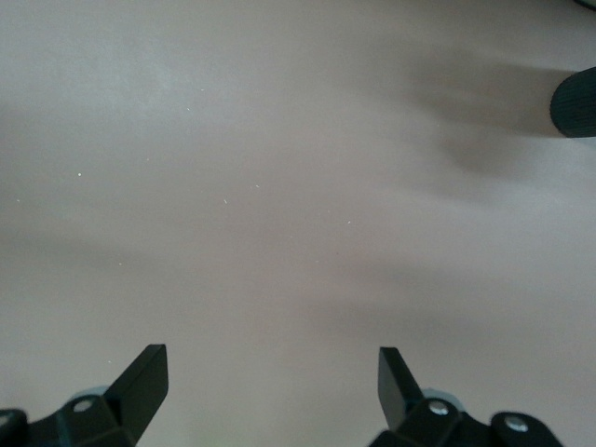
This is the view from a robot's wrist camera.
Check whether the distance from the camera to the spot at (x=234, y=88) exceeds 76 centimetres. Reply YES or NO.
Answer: NO
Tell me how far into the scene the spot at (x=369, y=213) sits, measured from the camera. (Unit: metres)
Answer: roughly 0.562 metres
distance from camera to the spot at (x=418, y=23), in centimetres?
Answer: roughly 51.4 centimetres
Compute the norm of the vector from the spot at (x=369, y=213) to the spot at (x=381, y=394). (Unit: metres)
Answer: roughly 0.434 metres
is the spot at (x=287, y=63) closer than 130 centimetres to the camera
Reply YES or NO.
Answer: YES
